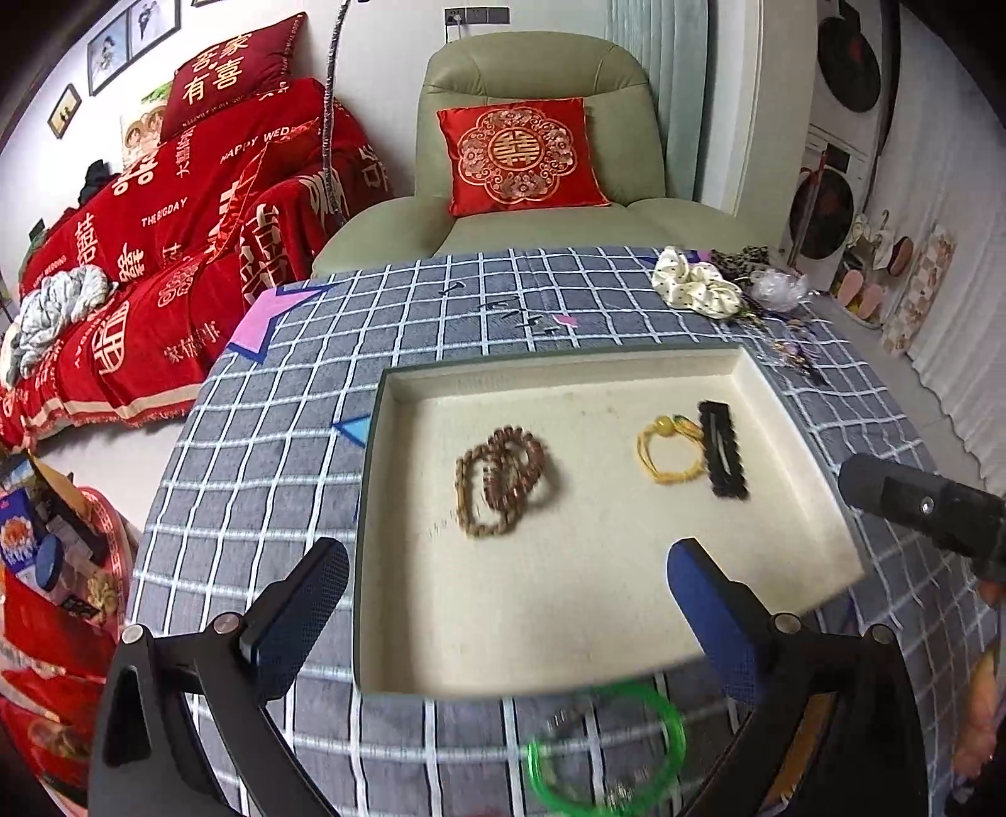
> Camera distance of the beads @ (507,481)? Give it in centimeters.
22.7 centimeters
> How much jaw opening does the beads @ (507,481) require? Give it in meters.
0.050 meters
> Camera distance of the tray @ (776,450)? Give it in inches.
9.6 inches
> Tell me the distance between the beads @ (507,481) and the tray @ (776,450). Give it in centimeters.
20.5 centimeters
